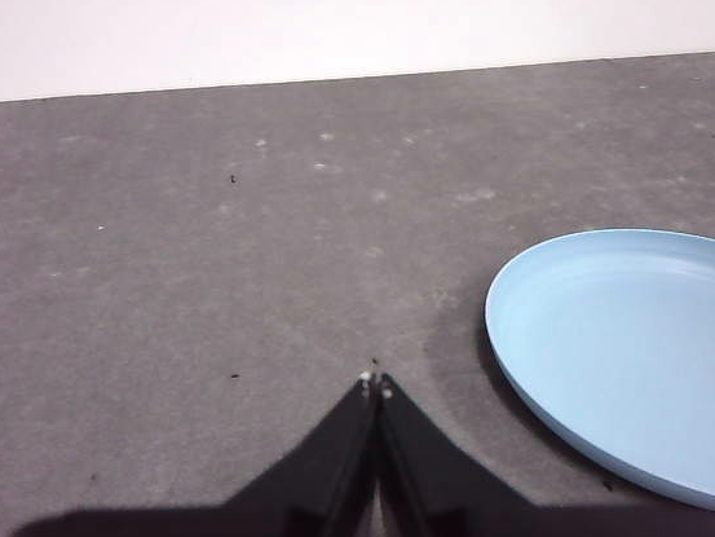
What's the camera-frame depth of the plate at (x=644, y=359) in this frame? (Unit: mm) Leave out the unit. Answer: 300
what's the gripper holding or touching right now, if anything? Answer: The gripper doesn't appear to be holding anything.
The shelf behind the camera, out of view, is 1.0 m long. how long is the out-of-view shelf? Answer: 1.0 m
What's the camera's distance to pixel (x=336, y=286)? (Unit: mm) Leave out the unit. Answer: 367
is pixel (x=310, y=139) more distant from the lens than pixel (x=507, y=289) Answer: Yes
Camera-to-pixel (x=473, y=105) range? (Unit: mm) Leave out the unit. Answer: 655
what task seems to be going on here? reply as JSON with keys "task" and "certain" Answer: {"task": "unclear, possibly placing something on or moving a light blue plate", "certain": false}
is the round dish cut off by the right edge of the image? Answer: Yes, it is.
